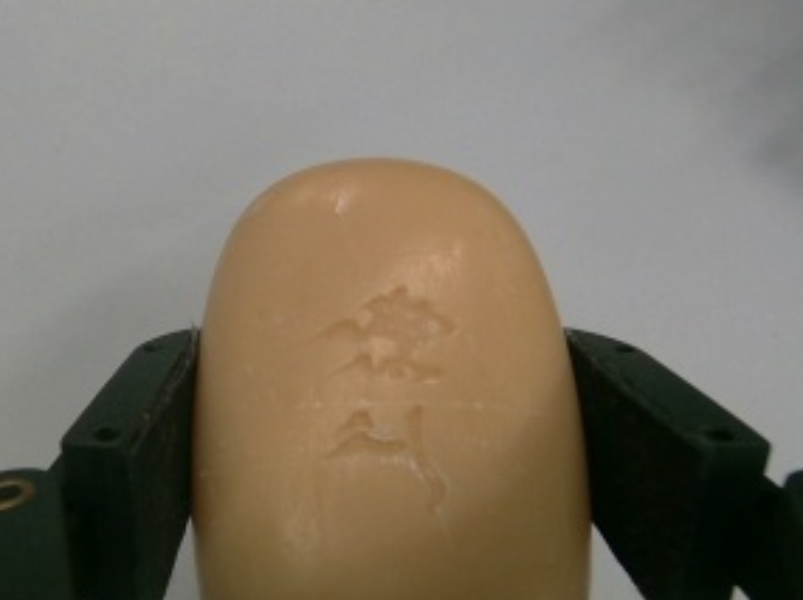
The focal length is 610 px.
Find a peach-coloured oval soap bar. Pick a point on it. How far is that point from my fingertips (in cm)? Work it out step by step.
Where the fingertips would meet: pixel (371, 373), depth ≈ 11.2 cm
Peach-coloured oval soap bar: pixel (393, 502), depth ≈ 7.2 cm
Ahead = object depth - fingertip depth = 7.2 - 11.2 = -4.0 cm
Right of the fingertips ≈ -0.1 cm
Down from the fingertips ≈ 1.3 cm
Distance = √(ahead² + right² + down²) = √((-4.0)² + (-0.1)² + 1.3²) = 4.2 cm
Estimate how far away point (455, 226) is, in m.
0.085
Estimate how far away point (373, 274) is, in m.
0.081
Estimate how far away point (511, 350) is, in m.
0.080
